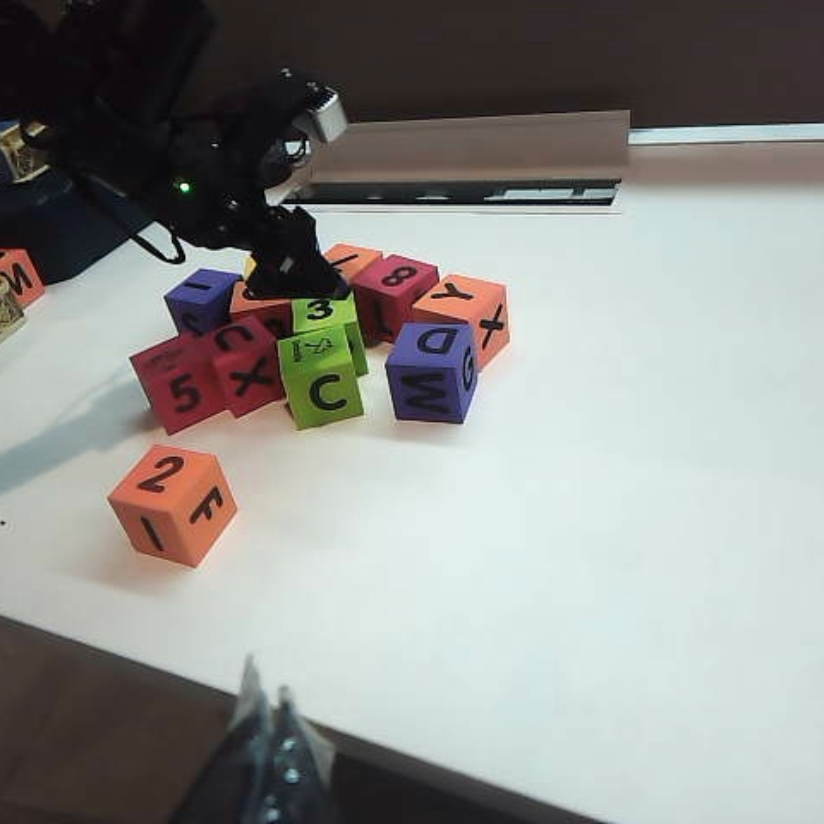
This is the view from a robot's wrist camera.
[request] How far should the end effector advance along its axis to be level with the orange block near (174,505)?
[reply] about 0.300 meters
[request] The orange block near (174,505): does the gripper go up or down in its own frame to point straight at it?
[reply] down
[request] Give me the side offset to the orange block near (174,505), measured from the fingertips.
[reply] left 0.097 meters
